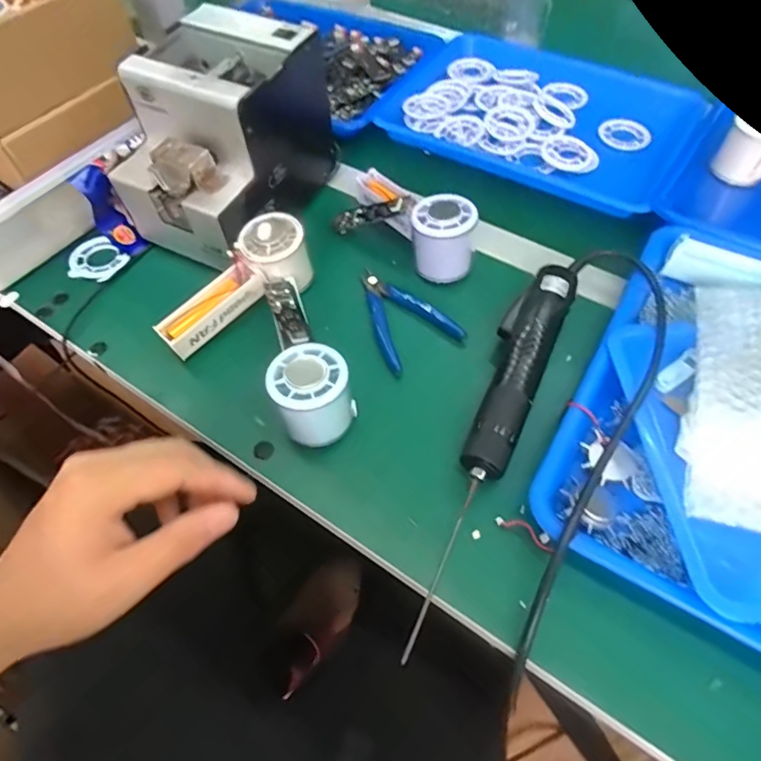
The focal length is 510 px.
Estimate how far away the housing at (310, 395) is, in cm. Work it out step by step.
Opposite edges: (312, 342), (312, 448)
Physical size ≈ 7.9 cm
Size in pixels = 448 − 342 = 106 px
Depth = focal length × physical size ÷ size in pixels = 510 × 7.9 ÷ 106 = 38.0 cm
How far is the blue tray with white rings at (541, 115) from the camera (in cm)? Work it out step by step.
Opposite edges: (411, 72), (678, 162)
Physical size ≈ 34.4 cm
Size in pixels = √((678 − 411)² + (162 − 72)²) = 282 px
Depth = focal length × physical size ÷ size in pixels = 510 × 34.4 ÷ 282 = 62.2 cm
